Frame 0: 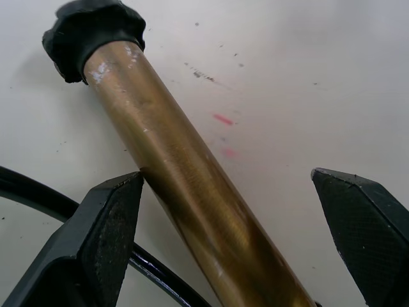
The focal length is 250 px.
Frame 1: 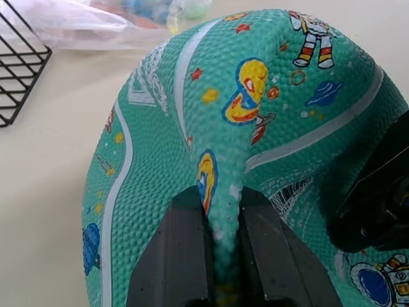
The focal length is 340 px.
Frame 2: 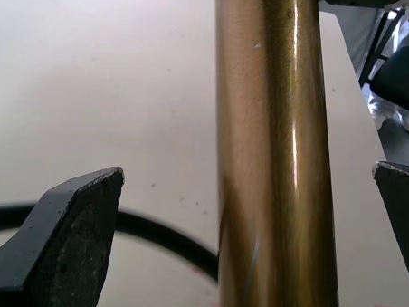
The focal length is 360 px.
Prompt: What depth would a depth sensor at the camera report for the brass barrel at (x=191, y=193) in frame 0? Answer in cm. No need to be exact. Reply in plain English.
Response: Looks like 9 cm.

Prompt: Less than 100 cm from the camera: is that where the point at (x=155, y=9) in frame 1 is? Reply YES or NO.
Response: YES

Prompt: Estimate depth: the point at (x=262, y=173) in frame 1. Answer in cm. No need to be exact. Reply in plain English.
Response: The depth is 12 cm.

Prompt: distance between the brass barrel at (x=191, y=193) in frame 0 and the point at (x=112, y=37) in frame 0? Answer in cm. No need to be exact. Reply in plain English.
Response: Somewhere around 8 cm.

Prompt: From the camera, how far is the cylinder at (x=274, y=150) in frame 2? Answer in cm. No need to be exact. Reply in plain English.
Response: Depth: 8 cm.

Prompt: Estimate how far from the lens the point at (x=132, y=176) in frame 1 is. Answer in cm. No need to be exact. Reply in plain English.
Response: That's 12 cm.

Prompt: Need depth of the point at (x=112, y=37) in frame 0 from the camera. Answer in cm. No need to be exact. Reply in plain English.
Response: Close to 11 cm.

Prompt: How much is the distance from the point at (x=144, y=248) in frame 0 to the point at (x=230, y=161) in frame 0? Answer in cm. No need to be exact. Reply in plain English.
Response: roughly 6 cm

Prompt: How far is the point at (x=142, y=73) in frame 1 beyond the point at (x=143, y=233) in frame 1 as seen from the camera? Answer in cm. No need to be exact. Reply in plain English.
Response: About 3 cm further away.

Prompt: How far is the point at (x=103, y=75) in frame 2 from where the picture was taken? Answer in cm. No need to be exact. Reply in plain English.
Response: Roughly 33 cm.

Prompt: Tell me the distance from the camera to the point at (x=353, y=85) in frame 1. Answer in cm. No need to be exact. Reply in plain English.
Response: Its depth is about 12 cm.

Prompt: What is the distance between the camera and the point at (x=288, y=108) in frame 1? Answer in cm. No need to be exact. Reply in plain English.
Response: Depth: 11 cm.

